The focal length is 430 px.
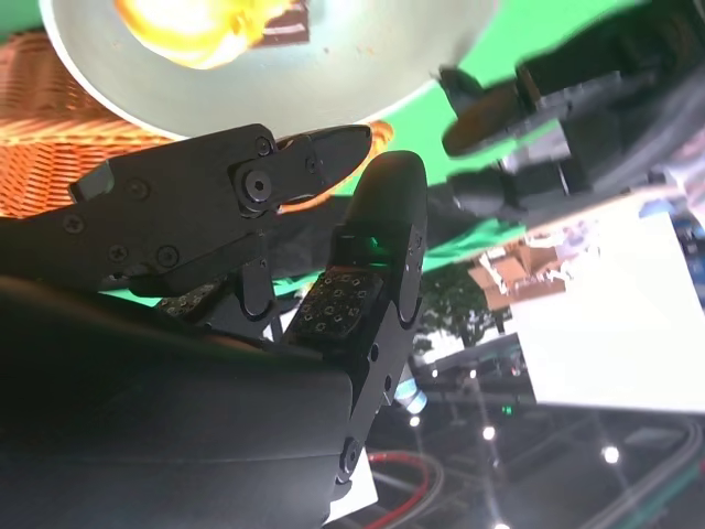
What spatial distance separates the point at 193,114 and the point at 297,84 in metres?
0.07

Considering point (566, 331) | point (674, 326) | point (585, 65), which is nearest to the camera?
point (585, 65)

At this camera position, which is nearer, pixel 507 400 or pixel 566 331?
pixel 566 331

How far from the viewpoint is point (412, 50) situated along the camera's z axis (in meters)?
0.27

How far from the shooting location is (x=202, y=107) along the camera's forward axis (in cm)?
27.8

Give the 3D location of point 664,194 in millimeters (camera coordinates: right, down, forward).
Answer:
(1246, -279, 1715)

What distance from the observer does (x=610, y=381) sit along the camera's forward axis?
2.23 meters

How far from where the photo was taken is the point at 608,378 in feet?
7.33

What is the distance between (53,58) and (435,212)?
961mm

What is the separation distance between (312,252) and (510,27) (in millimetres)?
706

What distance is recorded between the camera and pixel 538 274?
219.3 cm

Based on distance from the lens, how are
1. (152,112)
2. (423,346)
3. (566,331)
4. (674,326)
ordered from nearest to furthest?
1. (152,112)
2. (674,326)
3. (566,331)
4. (423,346)

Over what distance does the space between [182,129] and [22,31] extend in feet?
0.35

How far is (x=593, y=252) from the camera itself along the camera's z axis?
207.9cm

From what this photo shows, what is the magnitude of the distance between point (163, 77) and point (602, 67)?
237 millimetres

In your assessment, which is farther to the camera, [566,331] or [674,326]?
[566,331]

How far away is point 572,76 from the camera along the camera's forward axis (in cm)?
17.3

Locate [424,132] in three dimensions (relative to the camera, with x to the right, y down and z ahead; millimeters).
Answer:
(92, -176, 579)

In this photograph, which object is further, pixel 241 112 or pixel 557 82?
pixel 241 112

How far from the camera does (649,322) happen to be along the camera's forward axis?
2.00m

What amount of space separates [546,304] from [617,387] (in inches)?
21.25

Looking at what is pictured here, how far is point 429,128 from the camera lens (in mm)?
566

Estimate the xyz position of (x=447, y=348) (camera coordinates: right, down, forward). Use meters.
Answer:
(1.001, 0.934, 4.701)
